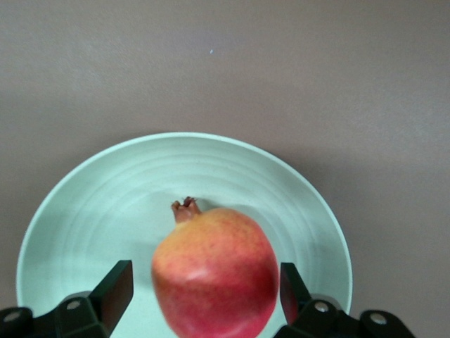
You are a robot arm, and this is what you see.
Prompt: which way does the pomegranate at x=214, y=267 need to move to get to the round mint-green plastic plate at x=107, y=214? left or right?
Response: left

Prompt: The round mint-green plastic plate at x=107, y=214 remains still. In the picture, must the pomegranate at x=214, y=267 travel down or up to get to it?
Response: up

Prompt: If we drive the gripper forward 0.075m, do the fingertips go past the point where they'd be even with the round mint-green plastic plate at x=107, y=214?
Response: yes

